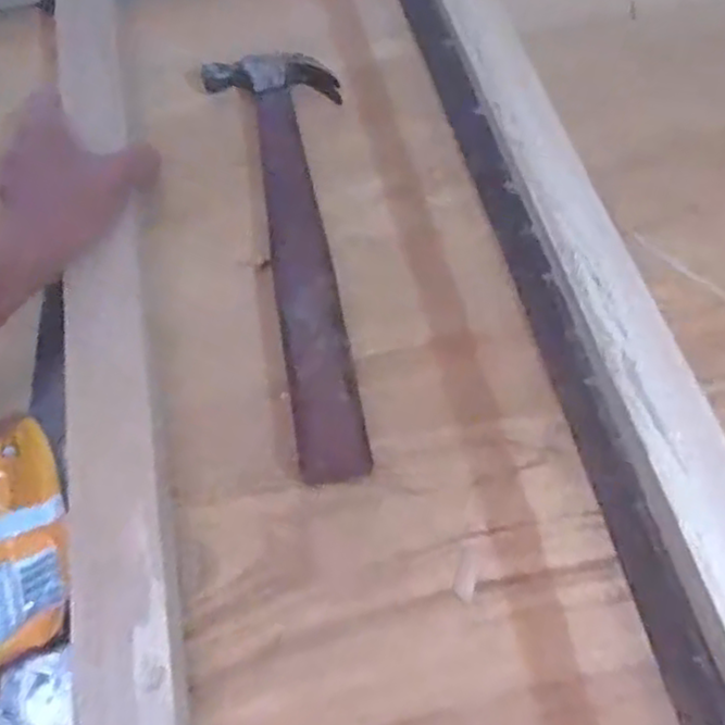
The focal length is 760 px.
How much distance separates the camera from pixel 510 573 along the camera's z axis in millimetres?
410

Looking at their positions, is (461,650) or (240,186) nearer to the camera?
(461,650)

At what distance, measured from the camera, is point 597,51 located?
1.868 feet

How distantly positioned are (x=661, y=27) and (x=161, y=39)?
40.3 cm

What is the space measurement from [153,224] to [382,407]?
187 millimetres

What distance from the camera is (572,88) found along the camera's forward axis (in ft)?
1.825

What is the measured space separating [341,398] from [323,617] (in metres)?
0.112

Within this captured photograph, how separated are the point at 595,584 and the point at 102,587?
24.4 centimetres

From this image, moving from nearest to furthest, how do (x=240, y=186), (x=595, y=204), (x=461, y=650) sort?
(x=461, y=650), (x=595, y=204), (x=240, y=186)

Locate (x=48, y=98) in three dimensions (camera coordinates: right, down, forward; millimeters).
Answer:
(-216, -183, 506)

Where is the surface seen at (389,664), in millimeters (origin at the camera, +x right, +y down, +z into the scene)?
(14, 147, 401)

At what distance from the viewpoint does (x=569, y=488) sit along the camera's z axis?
1.406 ft

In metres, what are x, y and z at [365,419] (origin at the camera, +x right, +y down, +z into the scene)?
(0.002, 0.030, 0.443)

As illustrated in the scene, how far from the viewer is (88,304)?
445mm

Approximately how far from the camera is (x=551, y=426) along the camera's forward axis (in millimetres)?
443

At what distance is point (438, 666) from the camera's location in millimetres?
398

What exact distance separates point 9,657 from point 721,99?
576 millimetres

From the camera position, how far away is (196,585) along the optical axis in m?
0.417

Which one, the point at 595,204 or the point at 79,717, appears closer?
the point at 79,717

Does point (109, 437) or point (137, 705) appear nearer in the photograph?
point (137, 705)

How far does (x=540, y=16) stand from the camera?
58.0 centimetres

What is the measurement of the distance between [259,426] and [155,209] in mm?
160

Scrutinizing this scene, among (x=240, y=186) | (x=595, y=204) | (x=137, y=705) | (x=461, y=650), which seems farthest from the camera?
(x=240, y=186)
